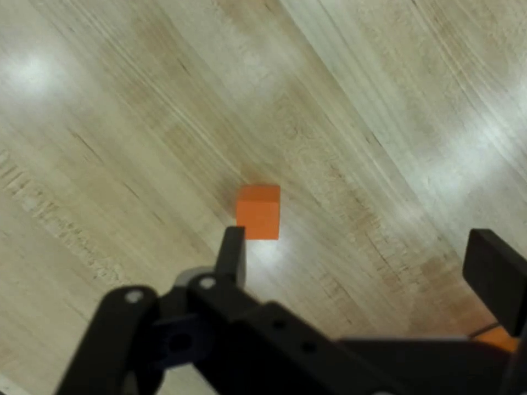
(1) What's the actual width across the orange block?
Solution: Approx. 2.6 cm.
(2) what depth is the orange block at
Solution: Approx. 23.7 cm.
